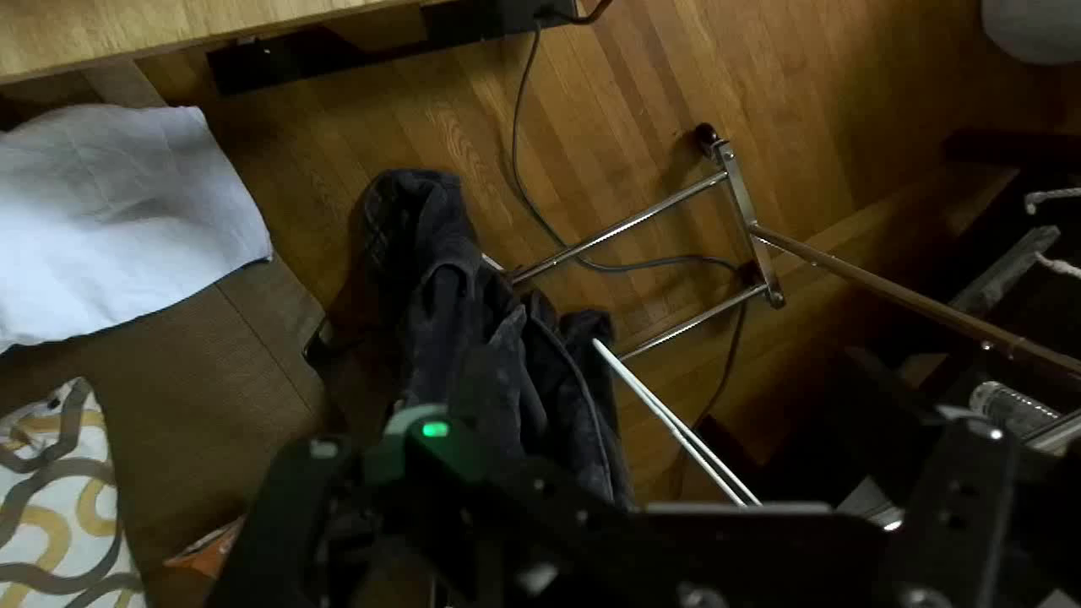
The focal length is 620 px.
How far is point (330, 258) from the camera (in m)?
1.244
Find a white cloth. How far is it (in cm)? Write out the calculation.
Position in the image: (133, 225)
Opposite edges: (90, 105), (139, 315)
Apparent span = √((139 - 90)² + (315 - 105)²) = 216 px
Actual span ≈ 26.5 cm
Distance from the camera = focal length × actual span / apparent span = 620 × 26.5 / 216 = 76.1 cm
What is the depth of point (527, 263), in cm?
130.5
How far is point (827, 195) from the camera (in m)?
1.380
